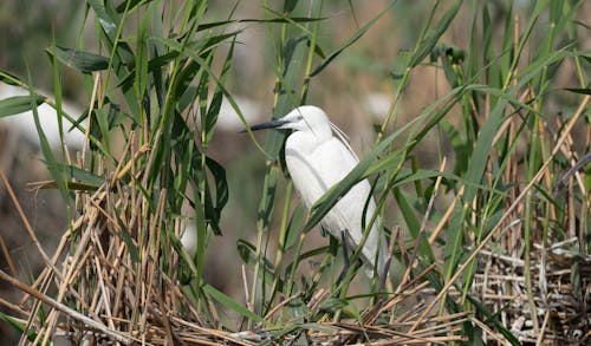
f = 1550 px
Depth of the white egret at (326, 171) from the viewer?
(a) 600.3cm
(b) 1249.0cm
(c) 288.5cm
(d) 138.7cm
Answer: (c) 288.5cm
